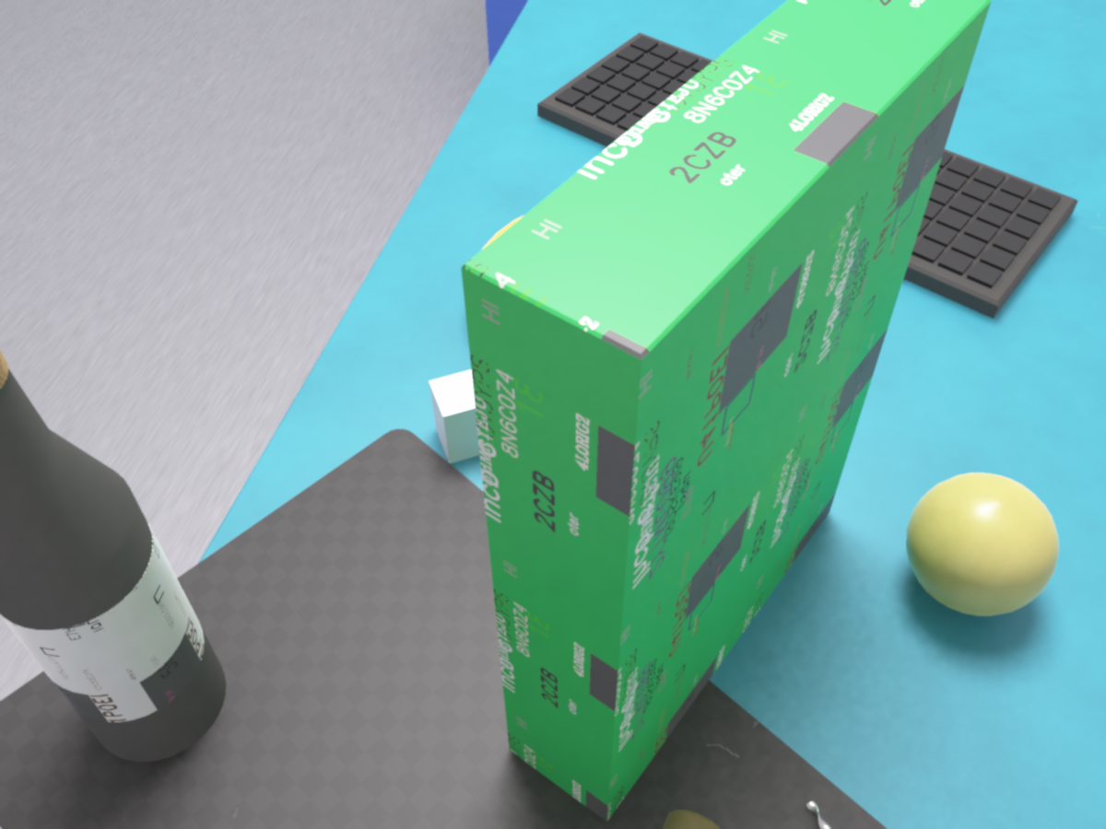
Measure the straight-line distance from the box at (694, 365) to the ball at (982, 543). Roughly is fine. 0.26 meters
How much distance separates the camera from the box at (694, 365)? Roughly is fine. 0.27 meters
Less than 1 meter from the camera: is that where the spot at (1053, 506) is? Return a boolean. true
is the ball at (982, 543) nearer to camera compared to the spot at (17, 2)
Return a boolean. true
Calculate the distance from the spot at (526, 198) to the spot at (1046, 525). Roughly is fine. 0.40 meters
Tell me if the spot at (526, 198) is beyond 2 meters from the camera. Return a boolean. false
